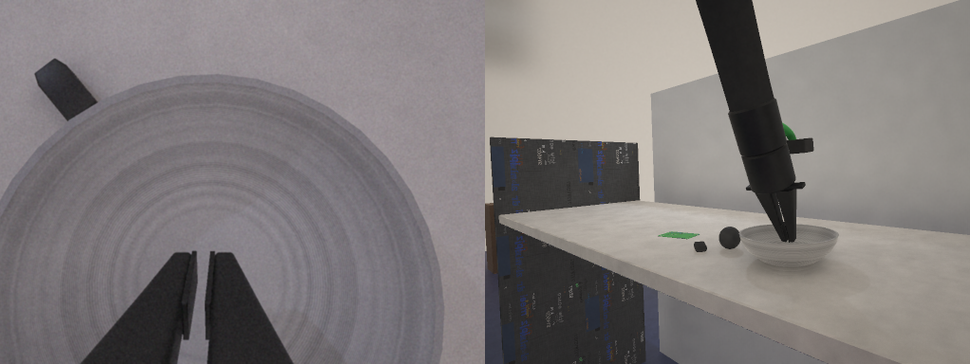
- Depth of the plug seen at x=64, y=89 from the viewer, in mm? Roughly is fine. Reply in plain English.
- Looking through the camera, the plug seen at x=64, y=89 is about 164 mm away.
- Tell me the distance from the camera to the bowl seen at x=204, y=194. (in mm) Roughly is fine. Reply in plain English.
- The bowl seen at x=204, y=194 appears at a camera distance of 170 mm.
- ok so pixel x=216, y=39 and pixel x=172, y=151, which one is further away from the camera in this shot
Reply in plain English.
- Of pixel x=216, y=39 and pixel x=172, y=151, the more remote from the camera is pixel x=216, y=39.
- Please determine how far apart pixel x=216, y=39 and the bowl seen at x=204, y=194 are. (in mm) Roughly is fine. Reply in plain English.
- The actual distance between pixel x=216, y=39 and the bowl seen at x=204, y=194 is close to 78 mm.
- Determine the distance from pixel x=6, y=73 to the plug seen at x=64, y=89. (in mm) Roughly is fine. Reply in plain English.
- A string stretched from pixel x=6, y=73 to the plug seen at x=64, y=89 would measure 35 mm.
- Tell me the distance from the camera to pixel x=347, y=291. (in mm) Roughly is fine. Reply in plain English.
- Along the camera's viewing axis, pixel x=347, y=291 is 161 mm out.
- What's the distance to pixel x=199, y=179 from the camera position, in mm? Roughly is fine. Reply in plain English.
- Pixel x=199, y=179 is at a depth of 168 mm.
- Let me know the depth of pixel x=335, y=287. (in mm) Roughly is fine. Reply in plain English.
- Measured from the camera, pixel x=335, y=287 is 164 mm away.
